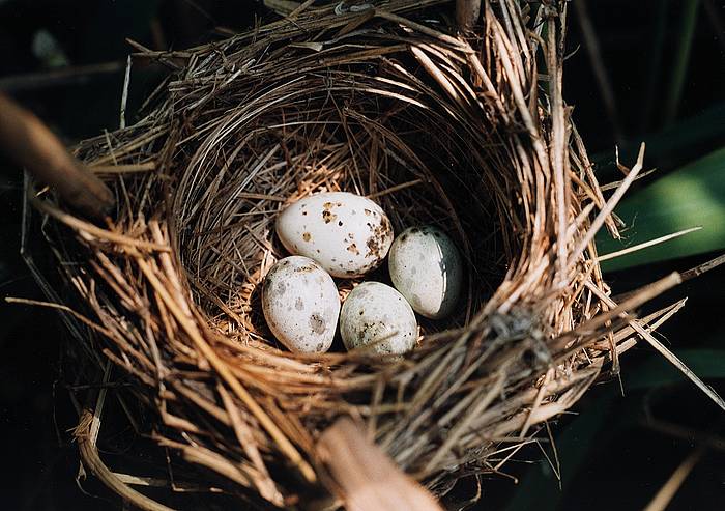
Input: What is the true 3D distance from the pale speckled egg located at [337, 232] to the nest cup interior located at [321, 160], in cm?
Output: 1.6 centimeters
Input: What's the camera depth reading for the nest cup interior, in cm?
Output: 18.3 centimeters
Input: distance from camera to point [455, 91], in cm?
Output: 16.3 centimeters
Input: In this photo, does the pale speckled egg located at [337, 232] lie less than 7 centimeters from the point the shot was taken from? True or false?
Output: false
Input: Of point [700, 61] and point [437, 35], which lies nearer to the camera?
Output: point [437, 35]
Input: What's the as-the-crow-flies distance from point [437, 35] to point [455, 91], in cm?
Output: 0.9 centimeters
